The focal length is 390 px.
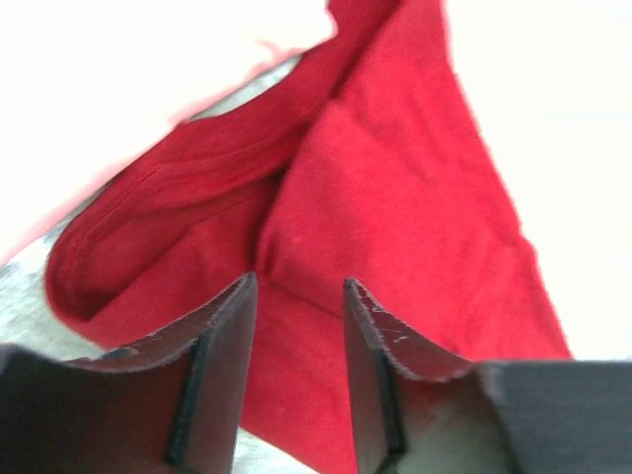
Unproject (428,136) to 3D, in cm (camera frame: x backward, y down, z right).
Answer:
(-23.7, -6.3, 7.0)

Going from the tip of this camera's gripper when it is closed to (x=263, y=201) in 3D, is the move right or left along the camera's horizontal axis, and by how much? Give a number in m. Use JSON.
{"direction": "left", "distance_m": 0.021}

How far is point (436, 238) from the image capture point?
0.242m

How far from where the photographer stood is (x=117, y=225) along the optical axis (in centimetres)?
17.3

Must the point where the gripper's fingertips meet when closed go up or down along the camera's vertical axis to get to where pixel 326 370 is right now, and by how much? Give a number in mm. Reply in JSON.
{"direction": "down", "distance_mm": 63}

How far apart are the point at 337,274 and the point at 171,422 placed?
146 mm

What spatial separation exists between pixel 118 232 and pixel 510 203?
0.852ft

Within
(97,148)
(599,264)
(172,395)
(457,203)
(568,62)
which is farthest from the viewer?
(599,264)

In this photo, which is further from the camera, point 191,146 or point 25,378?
point 191,146

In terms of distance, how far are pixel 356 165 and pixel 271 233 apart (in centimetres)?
5.7

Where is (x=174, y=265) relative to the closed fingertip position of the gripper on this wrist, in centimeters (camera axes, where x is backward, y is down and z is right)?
(-3.2, -0.6, -6.0)

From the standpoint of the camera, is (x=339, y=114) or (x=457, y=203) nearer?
(x=339, y=114)

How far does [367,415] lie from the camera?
0.074 metres

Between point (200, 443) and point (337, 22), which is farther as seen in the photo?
point (337, 22)

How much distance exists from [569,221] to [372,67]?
0.260 m

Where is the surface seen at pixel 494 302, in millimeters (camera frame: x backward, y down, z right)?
(-279, 46, 130)

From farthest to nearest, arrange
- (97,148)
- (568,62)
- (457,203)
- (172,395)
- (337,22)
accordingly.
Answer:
1. (568,62)
2. (457,203)
3. (337,22)
4. (97,148)
5. (172,395)

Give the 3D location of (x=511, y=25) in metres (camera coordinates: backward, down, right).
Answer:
(-0.271, -0.152, 0.139)

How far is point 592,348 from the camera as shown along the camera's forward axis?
42.4 cm

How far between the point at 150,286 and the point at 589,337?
0.452 m

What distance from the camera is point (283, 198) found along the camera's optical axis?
0.183 metres

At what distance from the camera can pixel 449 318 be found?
26.1 centimetres

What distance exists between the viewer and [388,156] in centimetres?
21.3

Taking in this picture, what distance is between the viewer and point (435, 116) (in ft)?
0.780

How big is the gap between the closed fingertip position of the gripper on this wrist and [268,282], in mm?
58

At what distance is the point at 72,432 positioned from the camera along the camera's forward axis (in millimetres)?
42

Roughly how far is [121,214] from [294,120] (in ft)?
0.316
